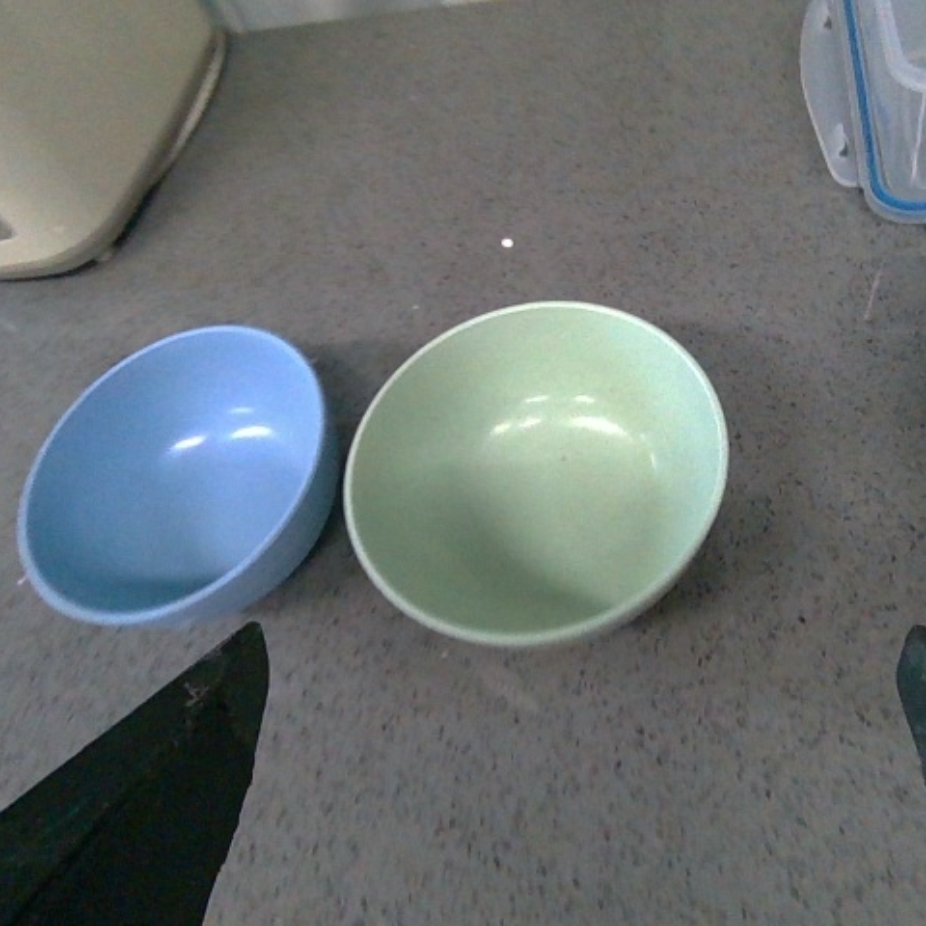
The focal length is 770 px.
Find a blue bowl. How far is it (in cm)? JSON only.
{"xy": [178, 492], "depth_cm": 34.6}
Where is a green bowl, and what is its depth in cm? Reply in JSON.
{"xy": [533, 483], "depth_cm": 31.2}
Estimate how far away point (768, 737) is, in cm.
24.6
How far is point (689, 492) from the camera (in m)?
0.268
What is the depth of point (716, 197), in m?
0.369
